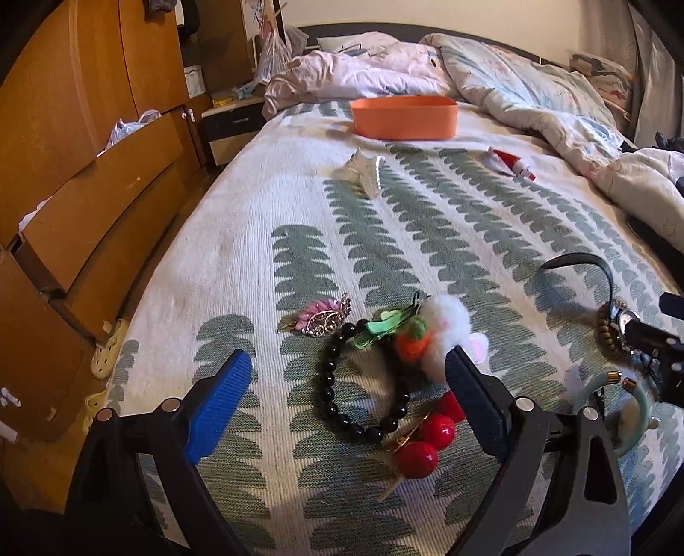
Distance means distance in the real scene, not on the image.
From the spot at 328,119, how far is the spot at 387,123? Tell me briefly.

roughly 20.3 cm

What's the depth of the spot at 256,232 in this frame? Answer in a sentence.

That's 23.7 cm.

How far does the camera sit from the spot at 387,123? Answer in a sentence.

It's 39.4 cm away.

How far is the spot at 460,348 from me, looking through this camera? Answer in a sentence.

The spot at 460,348 sits about 10.0 cm away.

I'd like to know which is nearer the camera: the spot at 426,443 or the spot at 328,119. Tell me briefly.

The spot at 426,443.

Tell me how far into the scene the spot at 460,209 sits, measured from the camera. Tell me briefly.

25.2 cm or so.

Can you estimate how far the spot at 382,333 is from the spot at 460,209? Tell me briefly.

Close to 17.8 cm.

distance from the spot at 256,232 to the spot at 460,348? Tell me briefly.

Roughly 20.3 cm.

